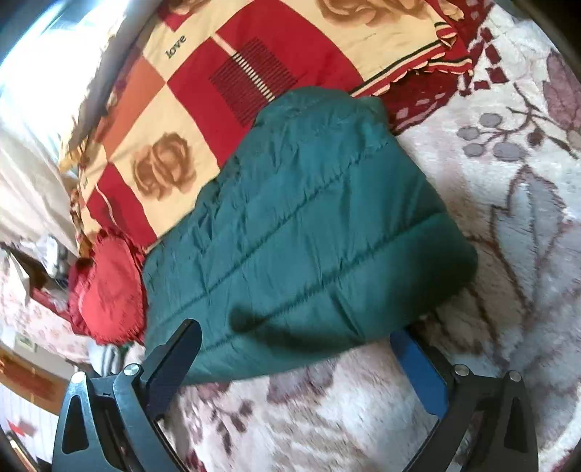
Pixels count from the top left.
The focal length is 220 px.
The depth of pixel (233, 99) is 30.2 centimeters.
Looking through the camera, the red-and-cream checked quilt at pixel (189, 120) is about 33.6 centimeters away.
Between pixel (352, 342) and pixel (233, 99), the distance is 39.0 centimeters.
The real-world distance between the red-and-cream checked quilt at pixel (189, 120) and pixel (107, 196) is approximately 37.9 centimeters.
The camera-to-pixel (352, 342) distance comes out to 10.2 centimeters.
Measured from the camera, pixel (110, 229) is 55.0 centimeters away.
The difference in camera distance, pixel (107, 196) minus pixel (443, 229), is 39.7 centimeters.
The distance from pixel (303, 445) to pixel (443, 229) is 15.5 centimeters.
